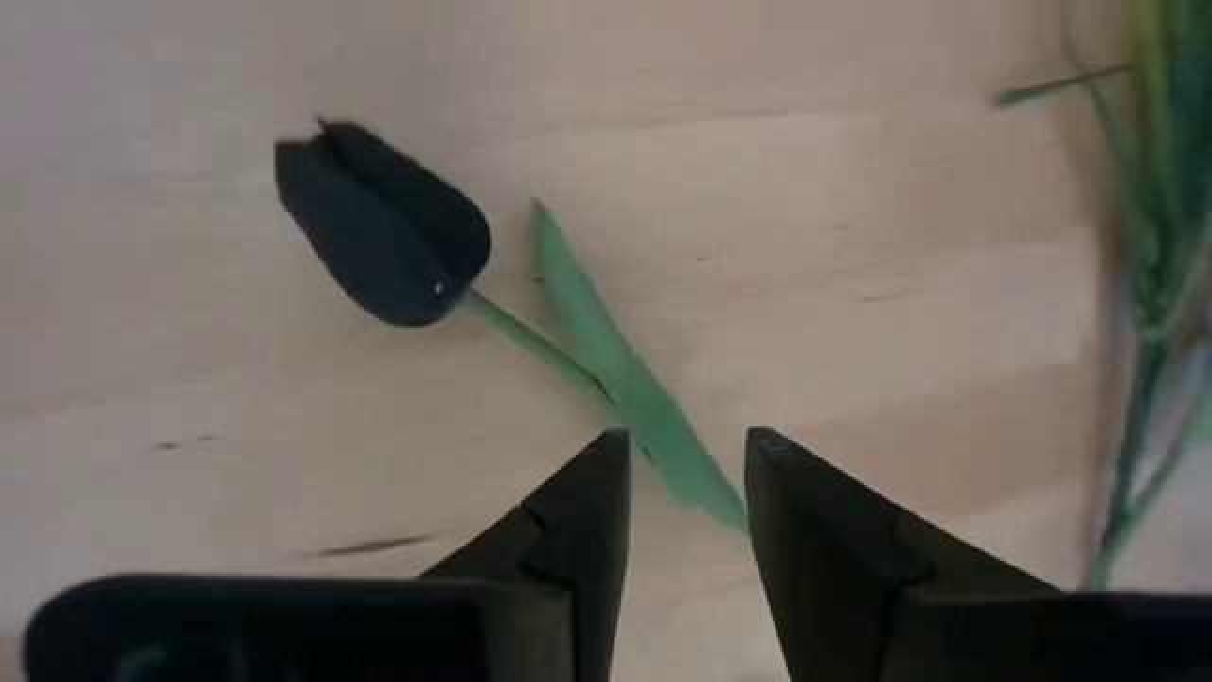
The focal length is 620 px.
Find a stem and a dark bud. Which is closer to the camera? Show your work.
Stem: pixel (489, 311), depth ~ 15.9 cm
Dark bud: pixel (392, 226), depth ~ 12.1 cm
Depths: 12.1 < 15.9
Closer to the camera: dark bud
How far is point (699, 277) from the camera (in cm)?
17.4
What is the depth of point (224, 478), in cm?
14.8
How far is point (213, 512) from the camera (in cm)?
14.9
